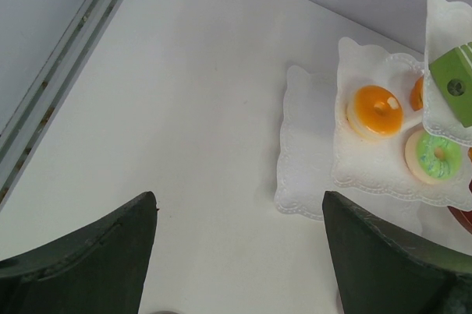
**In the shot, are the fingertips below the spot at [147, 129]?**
yes

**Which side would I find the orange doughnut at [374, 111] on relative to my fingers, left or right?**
right

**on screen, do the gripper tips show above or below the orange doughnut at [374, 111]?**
below

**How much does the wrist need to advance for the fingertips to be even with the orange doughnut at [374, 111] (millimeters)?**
207 millimeters

